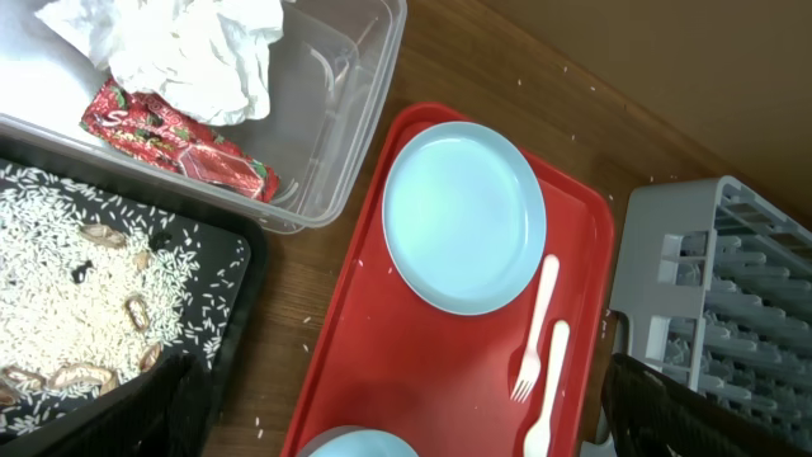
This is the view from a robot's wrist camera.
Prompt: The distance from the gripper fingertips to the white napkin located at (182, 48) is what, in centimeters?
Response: 28.9

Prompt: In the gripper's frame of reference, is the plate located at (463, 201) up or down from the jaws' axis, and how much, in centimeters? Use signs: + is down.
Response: 8.3

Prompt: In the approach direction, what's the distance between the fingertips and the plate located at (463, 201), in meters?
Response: 0.310

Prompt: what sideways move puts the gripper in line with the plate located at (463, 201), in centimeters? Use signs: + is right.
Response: 5.7

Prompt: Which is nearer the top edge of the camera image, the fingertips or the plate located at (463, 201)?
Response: the plate located at (463, 201)

